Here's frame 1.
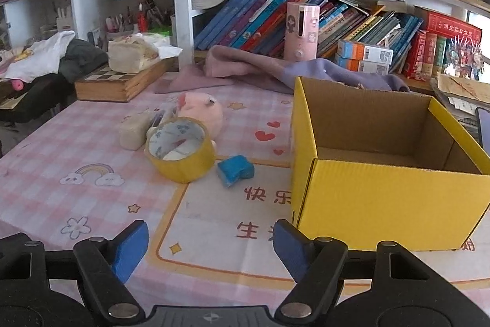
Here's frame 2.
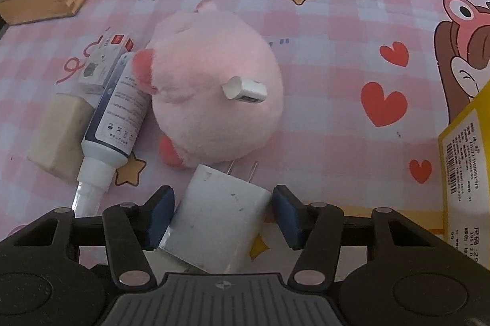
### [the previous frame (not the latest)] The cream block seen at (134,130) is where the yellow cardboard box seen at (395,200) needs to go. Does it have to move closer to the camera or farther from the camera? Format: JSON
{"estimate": "farther"}

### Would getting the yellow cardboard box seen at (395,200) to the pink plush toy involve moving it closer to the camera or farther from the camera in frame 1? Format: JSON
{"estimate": "farther"}

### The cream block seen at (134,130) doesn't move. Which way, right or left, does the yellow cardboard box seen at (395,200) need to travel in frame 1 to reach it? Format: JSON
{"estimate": "left"}

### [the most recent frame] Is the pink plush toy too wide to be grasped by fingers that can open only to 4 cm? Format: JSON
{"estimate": true}

